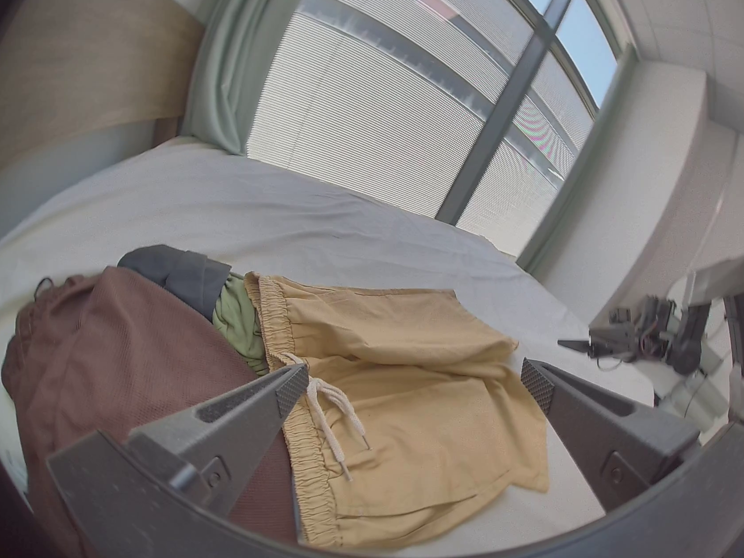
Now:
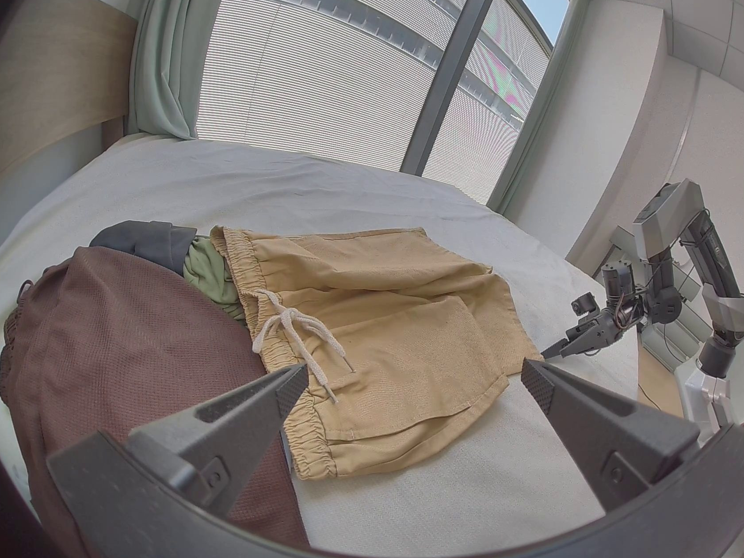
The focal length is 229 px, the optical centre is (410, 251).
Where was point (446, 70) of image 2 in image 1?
[494, 123]
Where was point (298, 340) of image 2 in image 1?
[319, 411]
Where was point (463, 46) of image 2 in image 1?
[513, 101]
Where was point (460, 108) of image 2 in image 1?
[503, 161]
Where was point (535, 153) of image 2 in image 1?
[571, 212]
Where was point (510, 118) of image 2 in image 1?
[551, 175]
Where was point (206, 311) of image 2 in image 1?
[231, 365]
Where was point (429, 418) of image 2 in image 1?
[436, 504]
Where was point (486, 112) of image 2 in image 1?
[527, 167]
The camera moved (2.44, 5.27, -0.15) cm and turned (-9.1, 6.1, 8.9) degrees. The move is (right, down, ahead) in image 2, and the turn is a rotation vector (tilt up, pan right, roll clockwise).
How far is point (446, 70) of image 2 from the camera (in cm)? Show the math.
Same point in image 1: (494, 123)
Lens distortion: too large to triangulate
Estimated depth ≈ 123.9 cm
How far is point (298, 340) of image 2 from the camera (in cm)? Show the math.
Same point in image 1: (319, 411)
Lens distortion: too large to triangulate
Estimated depth ≈ 19.4 cm
